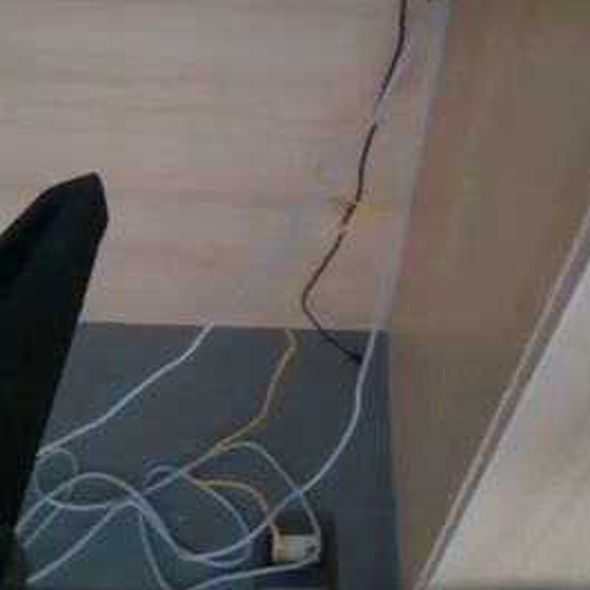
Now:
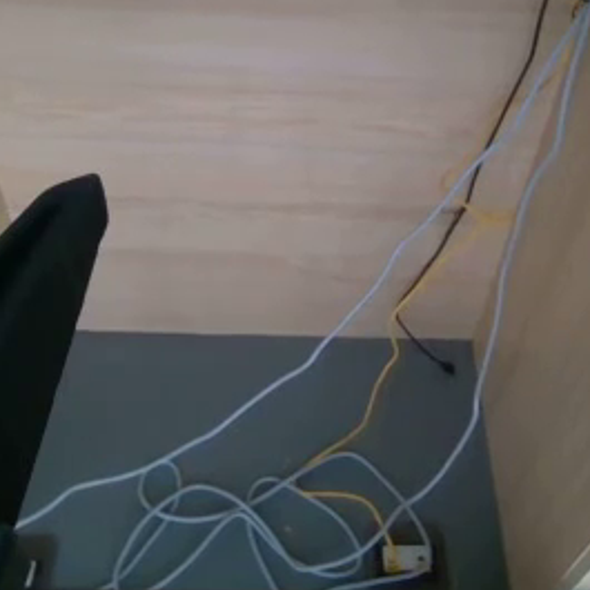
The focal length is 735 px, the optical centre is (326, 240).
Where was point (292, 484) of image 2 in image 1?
[188, 473]
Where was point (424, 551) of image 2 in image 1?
[314, 540]
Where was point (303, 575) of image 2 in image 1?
[189, 564]
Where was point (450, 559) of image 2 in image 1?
[340, 550]
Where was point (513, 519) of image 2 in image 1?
[401, 511]
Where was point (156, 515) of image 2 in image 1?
[48, 502]
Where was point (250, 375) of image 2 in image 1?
[155, 363]
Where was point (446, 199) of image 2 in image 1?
[325, 187]
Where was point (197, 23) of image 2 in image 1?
[59, 8]
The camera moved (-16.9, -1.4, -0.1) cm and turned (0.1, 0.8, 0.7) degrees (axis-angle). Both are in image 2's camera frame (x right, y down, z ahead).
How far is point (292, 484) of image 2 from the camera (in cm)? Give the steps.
Same point in image 1: (188, 473)
Lens distortion: small
With the camera's turn undone = (188, 473) rotated by (-0.1, -0.8, -0.7) degrees = (180, 477)
Shift in x = 180 - 292 = -112 px
Pixels from centre = 180 - 326 = -146 px
Depth = (focal length * move right - pixels from centre * move ahead) / shift = (735 * (-16.9) - (-146) * (-0.1)) / (-112) = (-12421.5 - 14.6) / (-112) = -12436.1 / (-112) = 111.0 cm
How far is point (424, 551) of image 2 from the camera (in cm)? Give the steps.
Same point in image 1: (314, 540)
Lens distortion: small
With the camera's turn undone = (314, 540) rotated by (-0.1, -0.8, -0.7) degrees = (307, 542)
Shift in x = 307 - 424 = -117 px
Pixels from centre = 307 - 326 = -19 px
Depth = (focal length * move right - pixels from centre * move ahead) / shift = (735 * (-16.9) - (-19) * (-0.1)) / (-117) = (-12421.5 - 1.9) / (-117) = -12423.4 / (-117) = 106.2 cm
